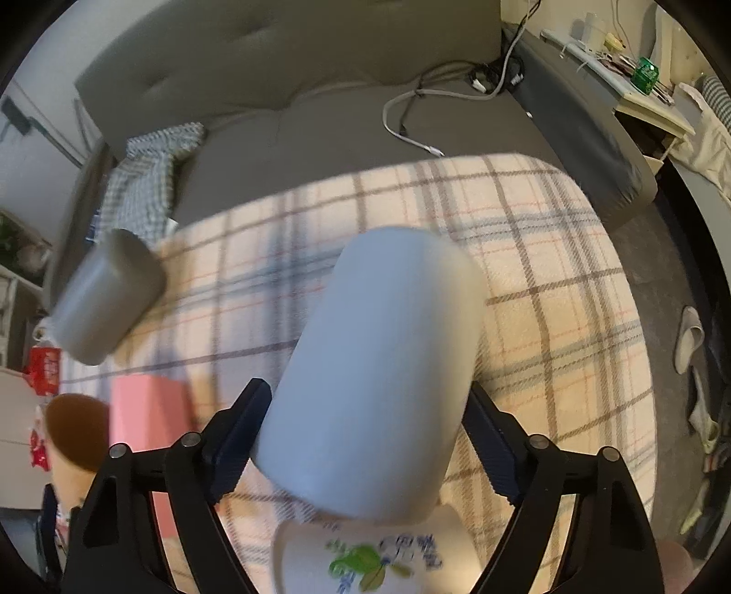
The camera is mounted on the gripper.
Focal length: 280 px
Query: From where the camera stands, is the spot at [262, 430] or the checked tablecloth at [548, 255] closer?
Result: spot at [262, 430]
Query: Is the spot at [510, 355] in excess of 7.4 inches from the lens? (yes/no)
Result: No
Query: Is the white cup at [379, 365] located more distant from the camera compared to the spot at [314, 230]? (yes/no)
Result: No
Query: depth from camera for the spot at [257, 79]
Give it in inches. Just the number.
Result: 18.8
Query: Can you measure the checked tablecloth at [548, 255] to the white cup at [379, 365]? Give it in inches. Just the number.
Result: 5.7
